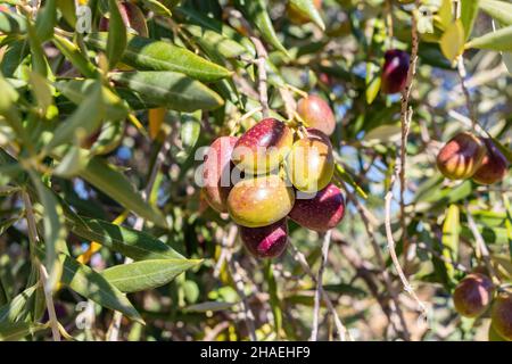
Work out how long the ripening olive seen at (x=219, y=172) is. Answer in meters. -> Around 0.02 m long.
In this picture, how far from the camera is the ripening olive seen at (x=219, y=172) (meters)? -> It's 0.34 m away.
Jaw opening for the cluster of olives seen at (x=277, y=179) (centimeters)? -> Somewhere near 4 cm.
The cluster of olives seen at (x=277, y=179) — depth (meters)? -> The depth is 0.33 m.
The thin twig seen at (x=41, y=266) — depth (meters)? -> About 0.33 m.
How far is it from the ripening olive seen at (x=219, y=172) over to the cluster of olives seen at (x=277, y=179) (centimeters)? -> Close to 2 cm.
